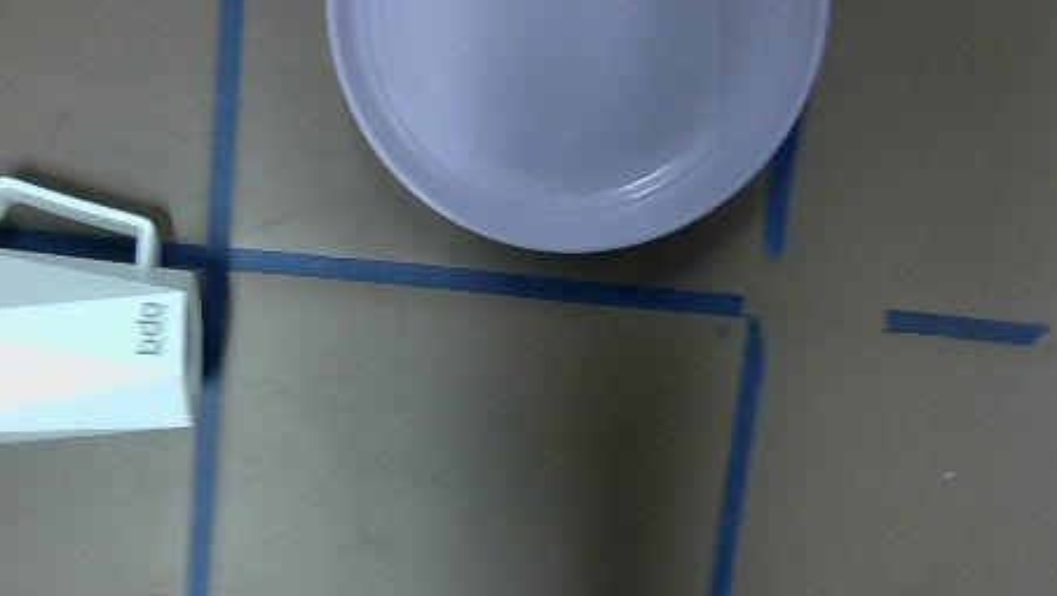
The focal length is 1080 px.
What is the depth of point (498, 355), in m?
0.482
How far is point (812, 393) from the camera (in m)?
0.487
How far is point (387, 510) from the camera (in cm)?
49.4
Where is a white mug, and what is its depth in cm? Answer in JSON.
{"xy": [36, 367], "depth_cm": 40.9}
